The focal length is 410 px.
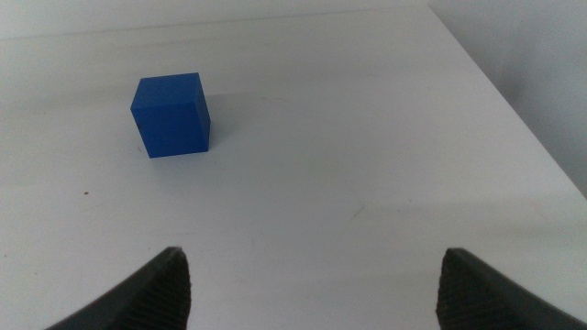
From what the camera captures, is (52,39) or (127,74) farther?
(52,39)

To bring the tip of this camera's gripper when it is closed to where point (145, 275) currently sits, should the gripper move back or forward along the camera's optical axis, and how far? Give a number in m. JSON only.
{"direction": "back", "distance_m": 0.024}

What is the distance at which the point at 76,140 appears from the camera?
1.291ft

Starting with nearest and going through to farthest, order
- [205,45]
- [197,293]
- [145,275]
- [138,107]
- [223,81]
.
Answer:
[145,275], [197,293], [138,107], [223,81], [205,45]

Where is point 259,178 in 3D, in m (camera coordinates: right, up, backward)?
(-0.028, -0.012, -0.339)

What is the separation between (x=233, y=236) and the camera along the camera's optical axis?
294 millimetres

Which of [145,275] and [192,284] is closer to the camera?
[145,275]

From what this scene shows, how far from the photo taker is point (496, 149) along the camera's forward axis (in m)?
0.348

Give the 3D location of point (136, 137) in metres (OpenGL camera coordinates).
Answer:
(-0.148, 0.025, -0.392)

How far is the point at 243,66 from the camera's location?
0.490 meters

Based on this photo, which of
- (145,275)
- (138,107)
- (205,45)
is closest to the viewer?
(145,275)

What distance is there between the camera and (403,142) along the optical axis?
0.363 m

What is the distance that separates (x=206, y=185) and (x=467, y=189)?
203 mm

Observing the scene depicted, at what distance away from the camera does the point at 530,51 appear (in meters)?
0.584

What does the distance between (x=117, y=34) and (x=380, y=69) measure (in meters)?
0.373

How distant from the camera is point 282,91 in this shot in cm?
44.1

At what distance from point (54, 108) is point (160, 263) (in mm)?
412

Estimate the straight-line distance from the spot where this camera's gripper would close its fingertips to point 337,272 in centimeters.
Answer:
15.4

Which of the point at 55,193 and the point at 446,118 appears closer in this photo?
the point at 55,193

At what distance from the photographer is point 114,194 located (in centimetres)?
33.4

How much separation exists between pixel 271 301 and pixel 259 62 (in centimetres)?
31.6

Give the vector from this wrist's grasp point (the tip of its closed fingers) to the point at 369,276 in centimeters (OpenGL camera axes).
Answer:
(4.1, -3.9, -14.4)

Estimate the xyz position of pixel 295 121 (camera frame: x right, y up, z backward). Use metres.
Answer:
(0.002, 0.041, -0.397)

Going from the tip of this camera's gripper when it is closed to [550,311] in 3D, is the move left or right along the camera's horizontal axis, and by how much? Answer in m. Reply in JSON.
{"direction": "right", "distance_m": 0.045}

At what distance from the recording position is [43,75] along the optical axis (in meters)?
0.501

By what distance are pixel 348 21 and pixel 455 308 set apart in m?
0.523

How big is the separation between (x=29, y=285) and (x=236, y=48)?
14.05 inches
